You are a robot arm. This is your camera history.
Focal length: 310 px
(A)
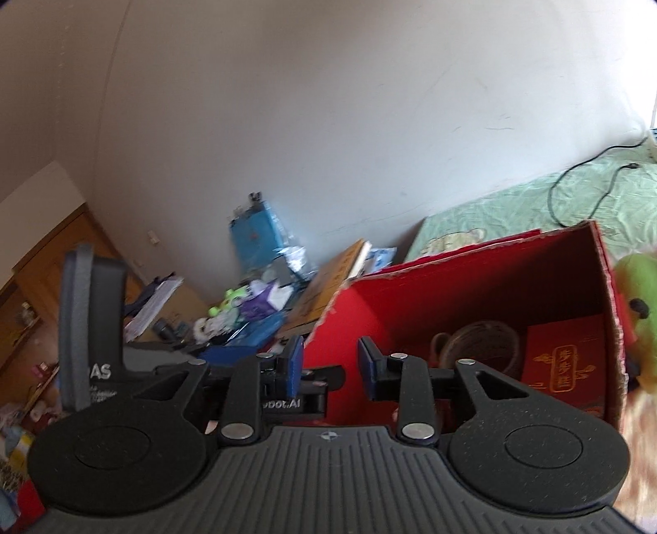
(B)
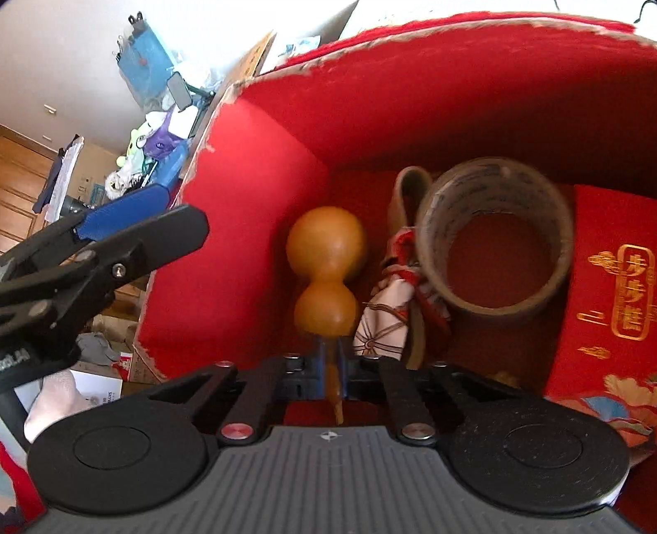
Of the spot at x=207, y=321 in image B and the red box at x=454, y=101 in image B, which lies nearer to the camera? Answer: the red box at x=454, y=101 in image B
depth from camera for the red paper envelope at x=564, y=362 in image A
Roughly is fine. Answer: 0.20m
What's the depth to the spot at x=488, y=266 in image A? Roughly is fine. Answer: 0.27m
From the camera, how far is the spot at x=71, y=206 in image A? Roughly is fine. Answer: 1.98m
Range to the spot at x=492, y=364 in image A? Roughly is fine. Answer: 0.30m
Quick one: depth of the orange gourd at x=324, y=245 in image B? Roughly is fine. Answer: 0.20m
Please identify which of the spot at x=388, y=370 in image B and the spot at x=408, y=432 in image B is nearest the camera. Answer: the spot at x=408, y=432 in image B
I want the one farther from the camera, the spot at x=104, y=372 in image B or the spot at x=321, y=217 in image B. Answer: the spot at x=104, y=372 in image B
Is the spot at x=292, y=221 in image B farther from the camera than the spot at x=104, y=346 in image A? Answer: yes
